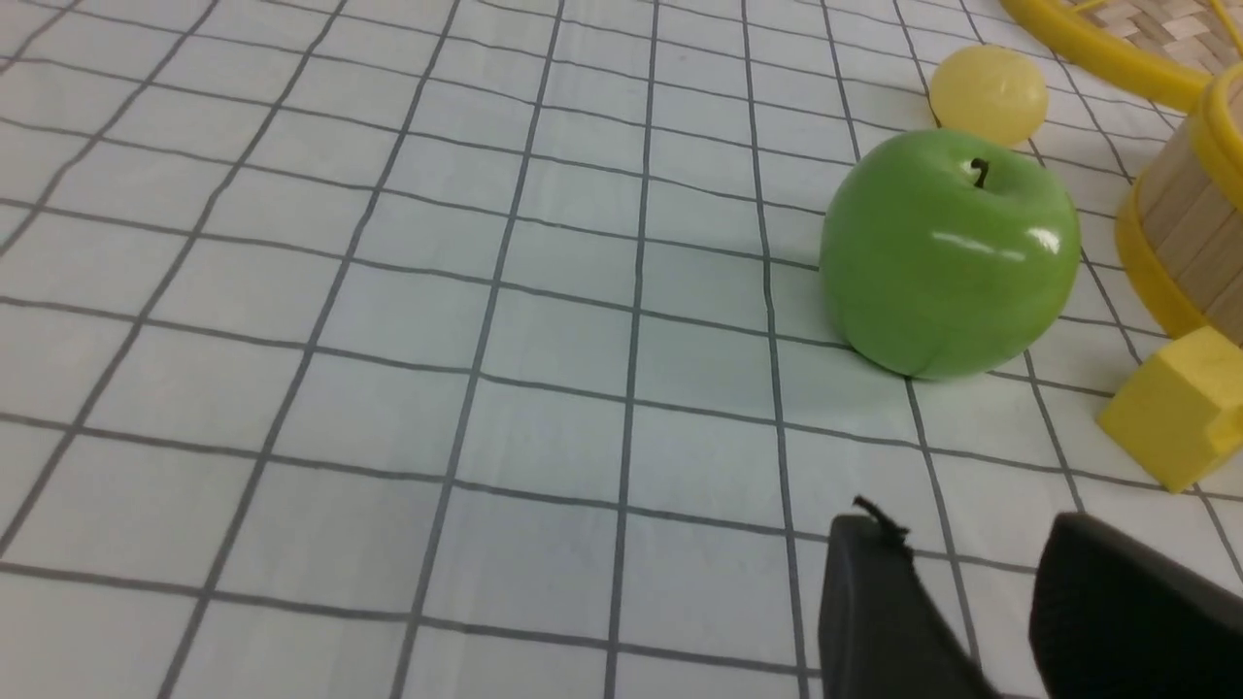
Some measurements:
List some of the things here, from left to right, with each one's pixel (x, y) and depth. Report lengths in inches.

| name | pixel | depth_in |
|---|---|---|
| green apple | [945, 252] | 10.5 |
| yellow ball | [996, 94] | 16.4 |
| round woven basket | [1179, 229] | 14.5 |
| yellow block | [1180, 416] | 11.4 |

